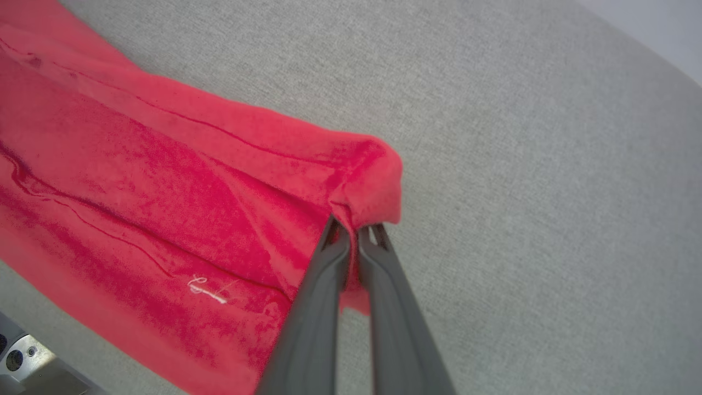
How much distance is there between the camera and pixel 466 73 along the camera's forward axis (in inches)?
8.28

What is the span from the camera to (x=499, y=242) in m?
0.188

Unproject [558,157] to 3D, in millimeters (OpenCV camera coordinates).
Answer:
(164, -29, 205)

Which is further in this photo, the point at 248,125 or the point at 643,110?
the point at 643,110

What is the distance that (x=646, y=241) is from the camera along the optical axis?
0.664ft

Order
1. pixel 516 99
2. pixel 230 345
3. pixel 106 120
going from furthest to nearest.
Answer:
1. pixel 516 99
2. pixel 106 120
3. pixel 230 345

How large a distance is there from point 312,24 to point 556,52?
8.37 inches

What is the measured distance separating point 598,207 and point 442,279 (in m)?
0.141

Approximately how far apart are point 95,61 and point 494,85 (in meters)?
0.292

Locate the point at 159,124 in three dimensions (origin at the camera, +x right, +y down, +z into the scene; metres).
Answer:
(-0.129, -0.048, 0.182)

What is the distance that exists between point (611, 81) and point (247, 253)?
33.9 centimetres

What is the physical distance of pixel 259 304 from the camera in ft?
0.548

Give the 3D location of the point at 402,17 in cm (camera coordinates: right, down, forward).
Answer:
(4.4, -14.3, 21.5)

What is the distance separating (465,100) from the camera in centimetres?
20.5

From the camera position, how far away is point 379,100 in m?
0.197

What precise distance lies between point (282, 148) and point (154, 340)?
142 millimetres

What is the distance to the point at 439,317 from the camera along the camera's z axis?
17.7cm

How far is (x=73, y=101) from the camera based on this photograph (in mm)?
185

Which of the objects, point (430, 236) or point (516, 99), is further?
point (516, 99)

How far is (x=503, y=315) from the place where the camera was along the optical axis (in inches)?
7.08

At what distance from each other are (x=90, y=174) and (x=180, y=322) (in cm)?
11.8

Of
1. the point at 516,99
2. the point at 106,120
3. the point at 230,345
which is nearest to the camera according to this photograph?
the point at 230,345

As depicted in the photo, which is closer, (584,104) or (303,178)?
(303,178)
